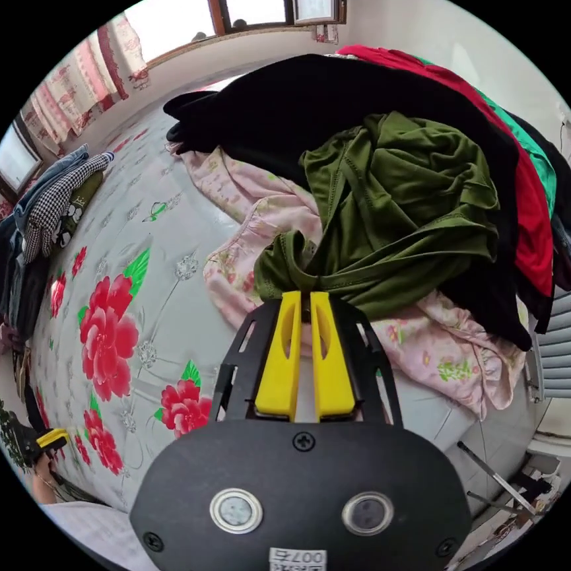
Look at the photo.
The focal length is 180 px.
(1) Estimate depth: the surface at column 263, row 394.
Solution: It's 6.2 cm away.
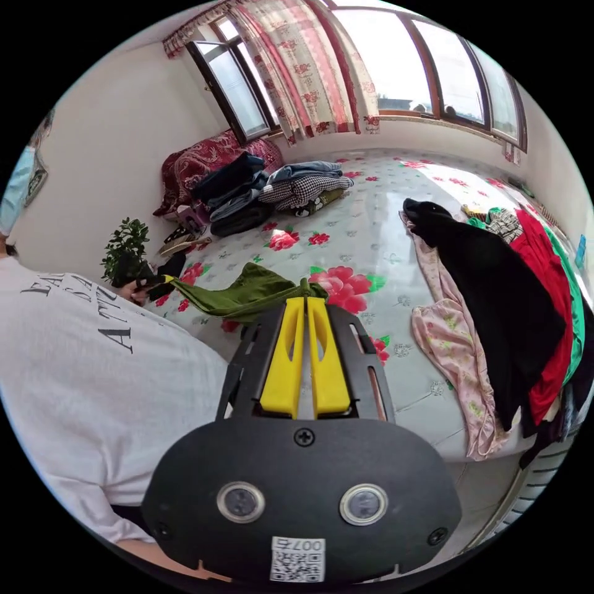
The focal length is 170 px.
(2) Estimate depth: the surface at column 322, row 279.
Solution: It's 51.9 cm away.
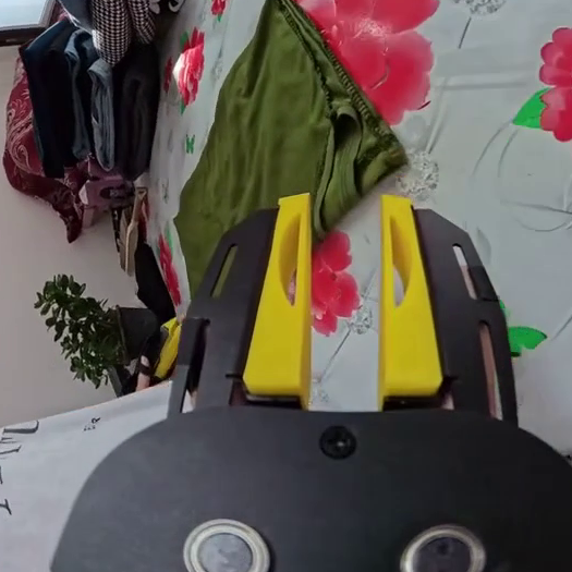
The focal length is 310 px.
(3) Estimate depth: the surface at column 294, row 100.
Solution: It's 22.2 cm away.
